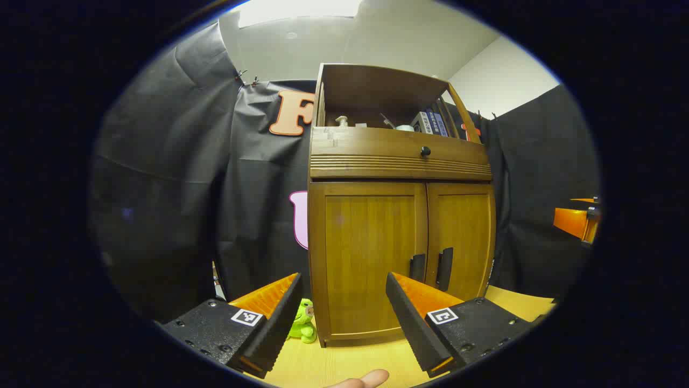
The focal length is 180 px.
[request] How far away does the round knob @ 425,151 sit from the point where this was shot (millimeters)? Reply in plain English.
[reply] 349 mm or so.
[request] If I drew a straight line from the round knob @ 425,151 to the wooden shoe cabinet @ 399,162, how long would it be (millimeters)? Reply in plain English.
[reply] That's roughly 73 mm.
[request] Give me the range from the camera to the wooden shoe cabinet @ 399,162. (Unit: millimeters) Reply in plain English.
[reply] About 353 mm.
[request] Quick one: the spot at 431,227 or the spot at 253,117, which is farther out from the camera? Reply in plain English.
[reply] Farther: the spot at 253,117
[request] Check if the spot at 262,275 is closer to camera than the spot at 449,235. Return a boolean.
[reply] False
